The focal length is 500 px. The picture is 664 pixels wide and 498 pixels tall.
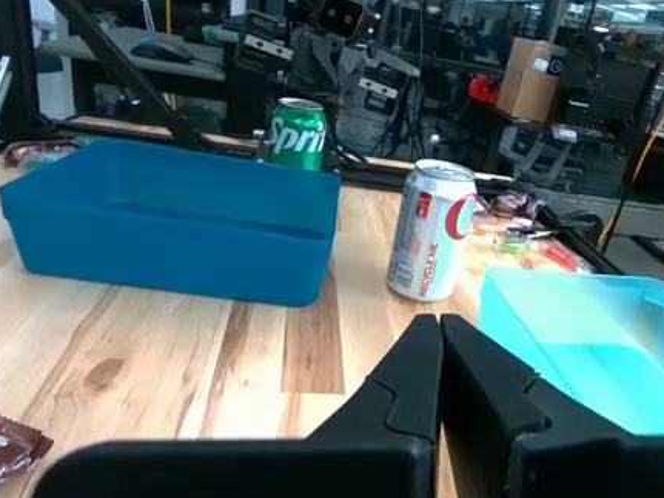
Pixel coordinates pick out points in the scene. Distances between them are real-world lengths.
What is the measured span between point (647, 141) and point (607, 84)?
0.385m

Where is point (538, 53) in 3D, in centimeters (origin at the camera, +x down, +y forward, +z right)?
(-95.6, 231.8, 100.5)

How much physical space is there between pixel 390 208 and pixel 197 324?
36.6 cm

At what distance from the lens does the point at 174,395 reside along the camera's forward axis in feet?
1.063

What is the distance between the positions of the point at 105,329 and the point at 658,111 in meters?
2.939

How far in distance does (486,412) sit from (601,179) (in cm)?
394.7

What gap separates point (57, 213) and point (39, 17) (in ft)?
1.575

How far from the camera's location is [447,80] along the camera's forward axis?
144.13 inches

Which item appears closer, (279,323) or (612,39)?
(279,323)

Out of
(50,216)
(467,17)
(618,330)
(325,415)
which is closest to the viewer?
(325,415)

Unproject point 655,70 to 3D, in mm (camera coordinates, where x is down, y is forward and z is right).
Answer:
(-836, 2140, 1504)

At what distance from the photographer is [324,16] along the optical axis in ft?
1.742

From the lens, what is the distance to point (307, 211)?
57.3cm

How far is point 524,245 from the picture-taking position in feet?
2.053

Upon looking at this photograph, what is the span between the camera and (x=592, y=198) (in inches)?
138.16

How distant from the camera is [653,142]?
245.5 centimetres

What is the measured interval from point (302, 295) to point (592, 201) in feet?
11.973

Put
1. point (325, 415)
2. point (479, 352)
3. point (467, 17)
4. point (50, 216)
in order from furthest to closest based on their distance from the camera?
point (467, 17), point (50, 216), point (325, 415), point (479, 352)

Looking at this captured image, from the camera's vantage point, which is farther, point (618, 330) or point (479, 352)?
point (618, 330)

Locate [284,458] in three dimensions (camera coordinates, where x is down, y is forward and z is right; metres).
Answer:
(0.015, 0.035, -0.003)

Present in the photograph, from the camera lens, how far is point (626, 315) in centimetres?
43.0

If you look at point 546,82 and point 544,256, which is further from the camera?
point 546,82

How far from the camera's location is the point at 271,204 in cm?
57.2
